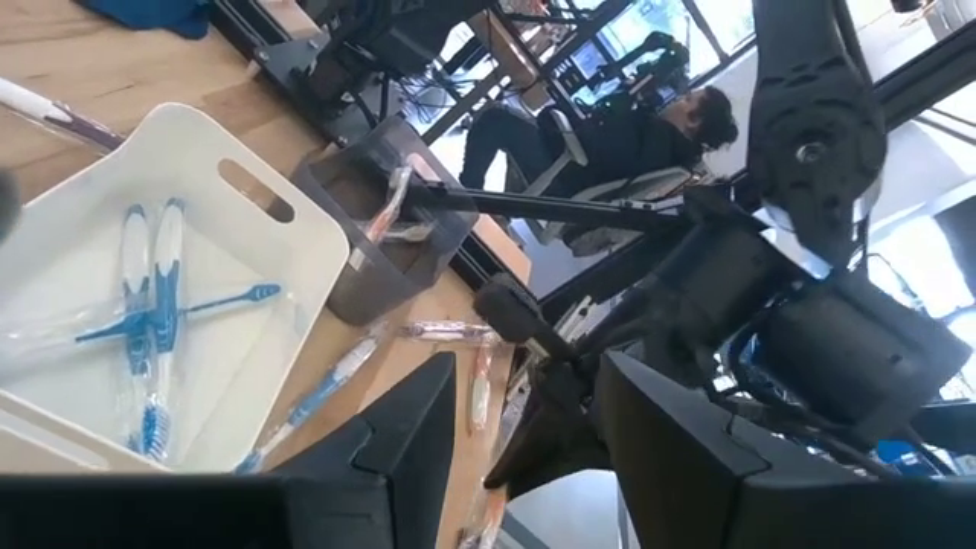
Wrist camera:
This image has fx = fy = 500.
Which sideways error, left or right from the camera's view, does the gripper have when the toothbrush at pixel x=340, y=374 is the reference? Right.
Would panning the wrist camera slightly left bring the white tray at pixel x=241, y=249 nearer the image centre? Yes.
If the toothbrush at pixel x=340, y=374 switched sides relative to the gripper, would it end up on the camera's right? Yes.
